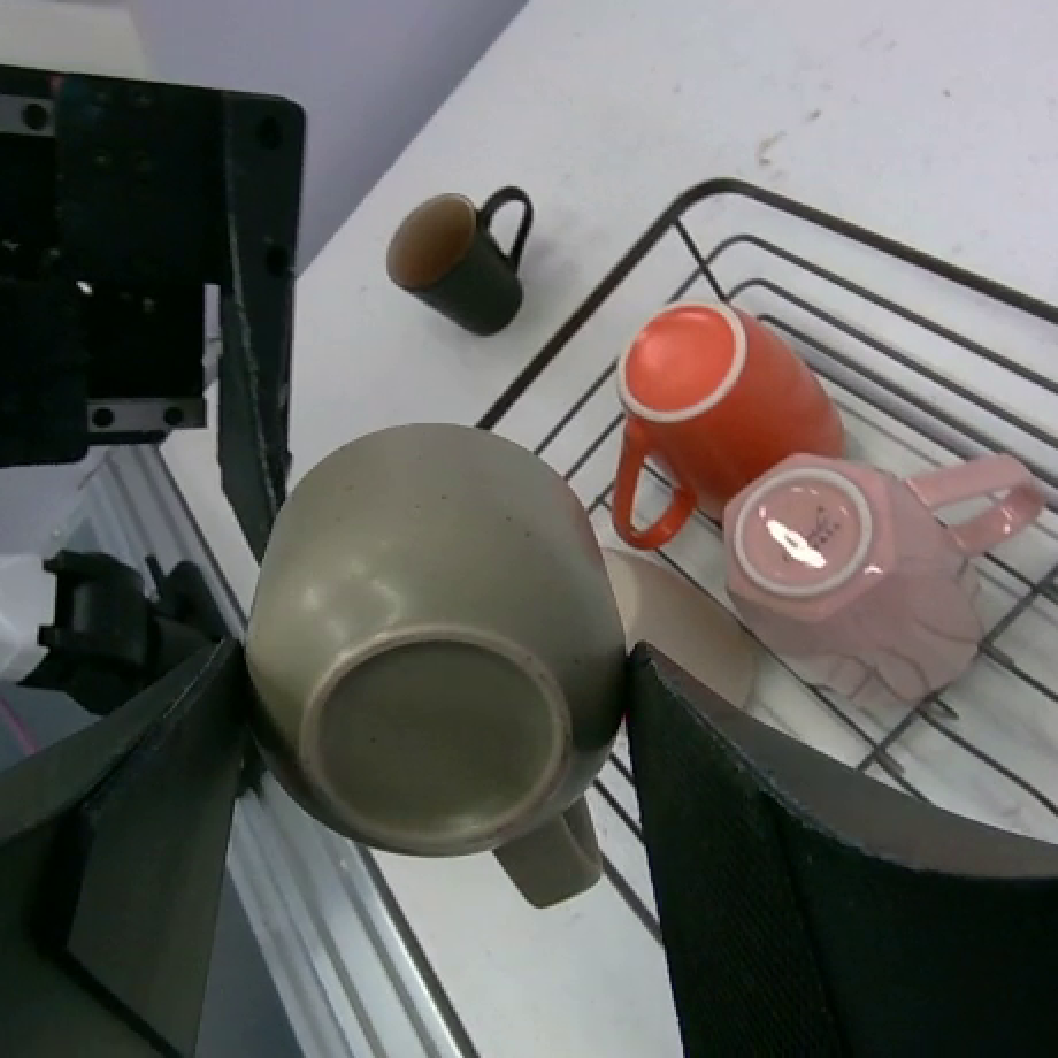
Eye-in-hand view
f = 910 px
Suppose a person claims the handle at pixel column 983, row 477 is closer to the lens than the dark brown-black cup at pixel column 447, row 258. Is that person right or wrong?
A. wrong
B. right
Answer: B
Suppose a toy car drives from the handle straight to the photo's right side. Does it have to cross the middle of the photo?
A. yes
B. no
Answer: B
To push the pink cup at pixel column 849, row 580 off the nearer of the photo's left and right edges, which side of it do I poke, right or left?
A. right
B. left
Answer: B
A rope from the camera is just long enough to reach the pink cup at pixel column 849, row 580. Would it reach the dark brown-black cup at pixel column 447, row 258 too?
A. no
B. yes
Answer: A
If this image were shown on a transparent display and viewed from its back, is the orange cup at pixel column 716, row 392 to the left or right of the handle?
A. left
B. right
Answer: B
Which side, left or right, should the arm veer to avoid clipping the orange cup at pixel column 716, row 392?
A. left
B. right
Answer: A
